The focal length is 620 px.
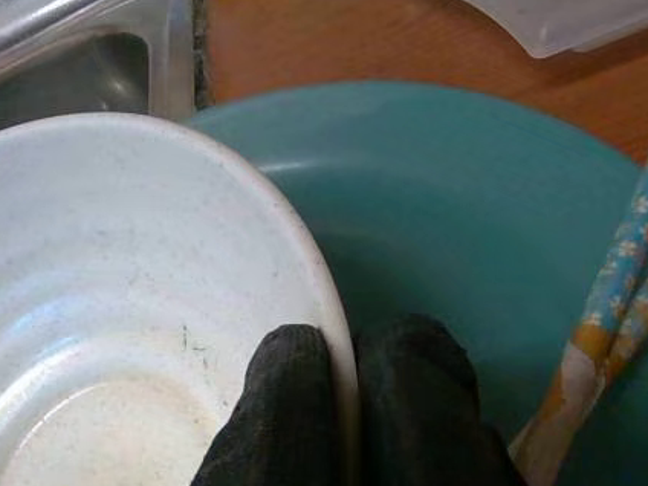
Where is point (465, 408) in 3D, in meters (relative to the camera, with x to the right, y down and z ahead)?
(0.016, 0.019, 0.071)

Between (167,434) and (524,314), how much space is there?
0.280 feet

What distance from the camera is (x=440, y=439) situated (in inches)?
2.58

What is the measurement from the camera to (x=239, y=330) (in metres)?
0.133

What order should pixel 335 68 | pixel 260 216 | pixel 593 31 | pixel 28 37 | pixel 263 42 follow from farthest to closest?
pixel 28 37
pixel 263 42
pixel 335 68
pixel 593 31
pixel 260 216

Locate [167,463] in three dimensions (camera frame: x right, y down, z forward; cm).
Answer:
(-3.5, 5.0, 13.5)

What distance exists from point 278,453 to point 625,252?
95 mm

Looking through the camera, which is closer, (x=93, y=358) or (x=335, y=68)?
(x=93, y=358)

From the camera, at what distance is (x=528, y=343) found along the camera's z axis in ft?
0.432

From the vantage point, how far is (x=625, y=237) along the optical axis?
13.2 cm

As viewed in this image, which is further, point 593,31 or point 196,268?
point 593,31

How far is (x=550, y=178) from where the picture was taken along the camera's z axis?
0.152m

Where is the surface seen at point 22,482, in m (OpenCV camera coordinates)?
(-0.077, 0.061, 0.149)

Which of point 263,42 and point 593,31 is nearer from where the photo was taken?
point 593,31

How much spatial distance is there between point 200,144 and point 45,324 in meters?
0.082

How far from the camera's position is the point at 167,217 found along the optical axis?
0.140 metres

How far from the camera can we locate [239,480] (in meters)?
0.063

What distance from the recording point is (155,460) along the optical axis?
0.137 m

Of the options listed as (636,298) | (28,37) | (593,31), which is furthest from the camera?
(28,37)

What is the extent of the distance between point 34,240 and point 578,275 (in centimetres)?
13.2

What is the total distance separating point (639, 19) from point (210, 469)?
0.212 m

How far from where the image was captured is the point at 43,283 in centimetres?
16.1
